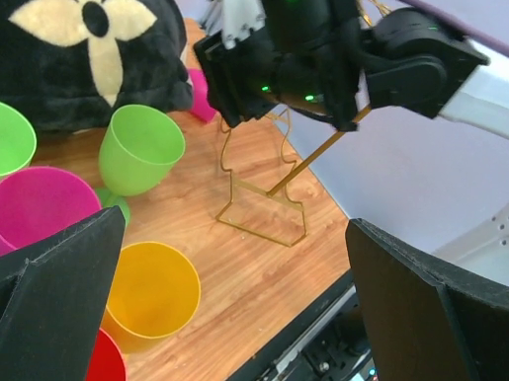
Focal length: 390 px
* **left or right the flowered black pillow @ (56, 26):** Left
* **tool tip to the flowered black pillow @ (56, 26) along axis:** 27.6 centimeters
